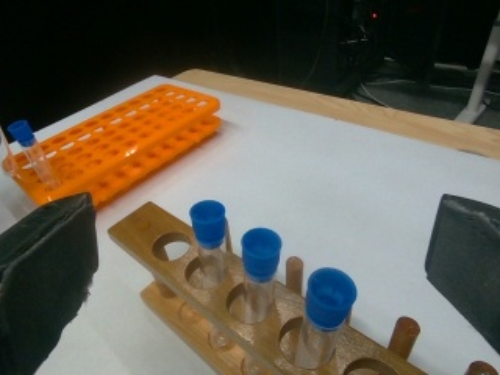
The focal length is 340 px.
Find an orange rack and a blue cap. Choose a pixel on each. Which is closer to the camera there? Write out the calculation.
Orange rack: at (128, 141), depth ≈ 38.4 cm
Blue cap: at (261, 241), depth ≈ 14.0 cm
Compare the depths: 14.0 < 38.4
Answer: blue cap
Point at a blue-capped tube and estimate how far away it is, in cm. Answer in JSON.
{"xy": [330, 285], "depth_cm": 12.1}
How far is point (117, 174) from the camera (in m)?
0.377
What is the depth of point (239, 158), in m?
0.407
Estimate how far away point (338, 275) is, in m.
0.119
